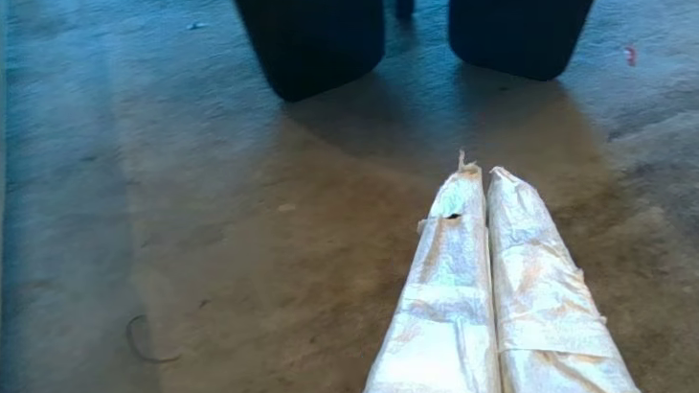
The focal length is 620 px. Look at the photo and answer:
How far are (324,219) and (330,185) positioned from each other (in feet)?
0.257

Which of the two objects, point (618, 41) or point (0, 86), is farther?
point (618, 41)

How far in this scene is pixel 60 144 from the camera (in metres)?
1.190

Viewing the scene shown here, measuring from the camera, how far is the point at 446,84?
1231mm

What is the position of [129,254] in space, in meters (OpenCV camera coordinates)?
(-0.336, 0.092, 0.995)

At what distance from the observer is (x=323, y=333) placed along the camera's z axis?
2.833 feet

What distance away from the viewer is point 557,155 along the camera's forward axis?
1068 millimetres

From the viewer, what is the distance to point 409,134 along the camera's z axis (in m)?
1.135

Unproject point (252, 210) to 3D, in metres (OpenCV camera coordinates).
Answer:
(-0.157, 0.025, 1.038)

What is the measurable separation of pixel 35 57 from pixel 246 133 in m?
0.551

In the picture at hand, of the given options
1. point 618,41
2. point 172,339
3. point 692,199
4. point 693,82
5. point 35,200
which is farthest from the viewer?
point 618,41

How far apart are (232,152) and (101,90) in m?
0.345

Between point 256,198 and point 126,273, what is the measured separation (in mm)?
227

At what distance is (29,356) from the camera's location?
88.4cm

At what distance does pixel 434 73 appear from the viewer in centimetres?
125.9

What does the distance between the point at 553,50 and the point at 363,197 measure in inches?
18.75

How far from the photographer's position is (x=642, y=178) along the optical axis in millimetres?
1011

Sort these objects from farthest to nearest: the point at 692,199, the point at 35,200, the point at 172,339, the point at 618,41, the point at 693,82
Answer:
the point at 618,41, the point at 693,82, the point at 35,200, the point at 692,199, the point at 172,339

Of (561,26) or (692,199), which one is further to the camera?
(561,26)

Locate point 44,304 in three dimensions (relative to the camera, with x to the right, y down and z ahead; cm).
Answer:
(-43.8, 15.8, 94.2)

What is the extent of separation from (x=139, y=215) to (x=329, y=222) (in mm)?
313

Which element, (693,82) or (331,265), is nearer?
(331,265)

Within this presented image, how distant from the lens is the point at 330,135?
3.779 feet
